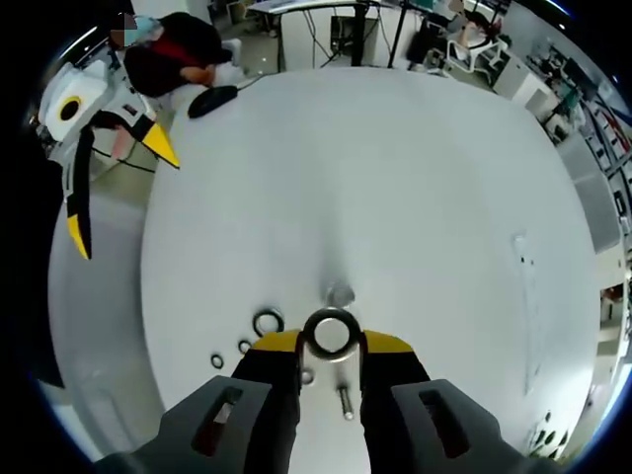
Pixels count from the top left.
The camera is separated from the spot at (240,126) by 29.4 centimeters.
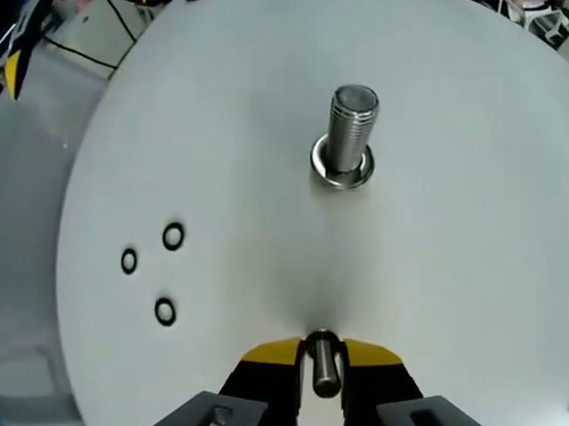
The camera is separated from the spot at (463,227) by 12.9 centimeters.
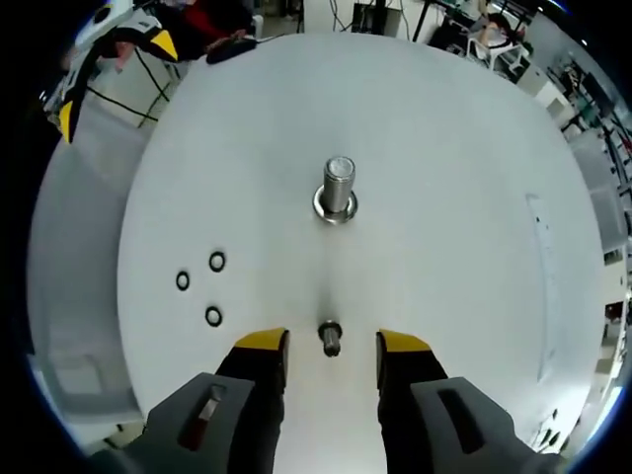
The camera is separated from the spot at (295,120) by 21.3 centimeters.
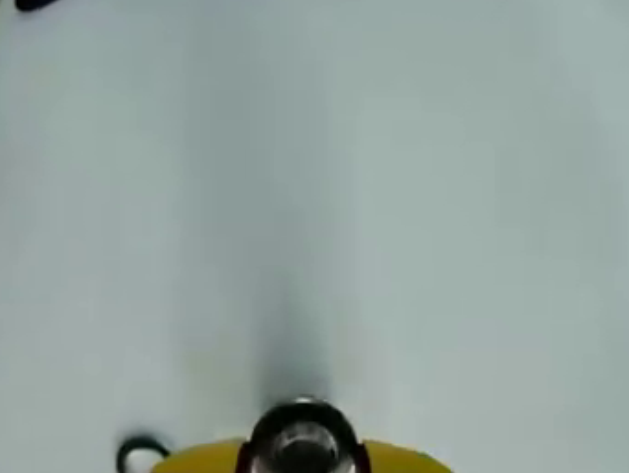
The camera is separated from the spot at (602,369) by 18.3 centimeters.
